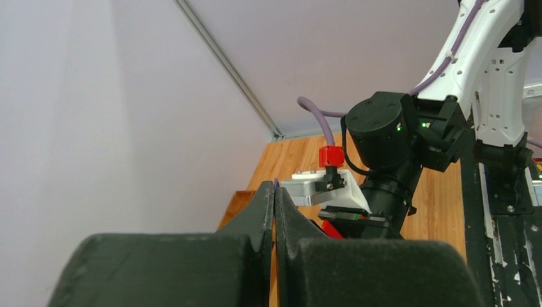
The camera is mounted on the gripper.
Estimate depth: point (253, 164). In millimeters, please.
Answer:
It's roughly 1126 mm from the lens.
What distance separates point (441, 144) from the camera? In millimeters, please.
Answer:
309 mm.
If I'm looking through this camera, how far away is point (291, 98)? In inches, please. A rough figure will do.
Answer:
Close to 42 in.
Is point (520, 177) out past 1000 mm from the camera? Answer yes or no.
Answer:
No
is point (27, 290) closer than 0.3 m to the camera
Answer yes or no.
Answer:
No
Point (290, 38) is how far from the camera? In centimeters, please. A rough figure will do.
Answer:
That's 88 cm.
